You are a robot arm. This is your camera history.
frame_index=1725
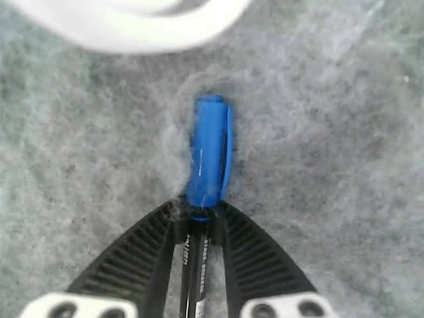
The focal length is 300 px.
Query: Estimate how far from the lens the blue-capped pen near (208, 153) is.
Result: 4.6 in
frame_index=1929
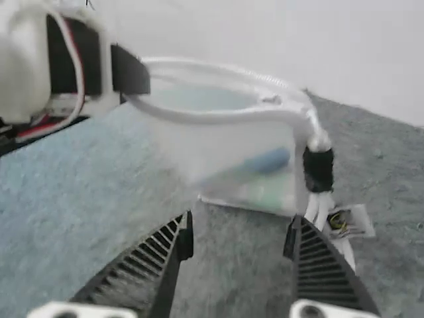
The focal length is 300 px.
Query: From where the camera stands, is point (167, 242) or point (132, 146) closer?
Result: Point (167, 242)
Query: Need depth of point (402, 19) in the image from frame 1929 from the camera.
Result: 15.3 in
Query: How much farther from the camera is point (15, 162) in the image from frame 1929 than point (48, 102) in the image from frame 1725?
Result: 13.6 in
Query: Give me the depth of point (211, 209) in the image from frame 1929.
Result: 13.1 in
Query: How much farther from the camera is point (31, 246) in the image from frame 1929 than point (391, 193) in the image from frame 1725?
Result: 8.7 in
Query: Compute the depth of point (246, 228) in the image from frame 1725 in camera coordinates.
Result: 4.2 in
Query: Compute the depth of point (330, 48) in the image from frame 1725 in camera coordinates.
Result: 4.2 in
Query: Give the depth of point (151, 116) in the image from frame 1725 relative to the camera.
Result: 4.6 in
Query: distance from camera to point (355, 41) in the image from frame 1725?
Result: 4.2 in
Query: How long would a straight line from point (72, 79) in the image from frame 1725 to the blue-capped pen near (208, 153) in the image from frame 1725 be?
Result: 2.3 in
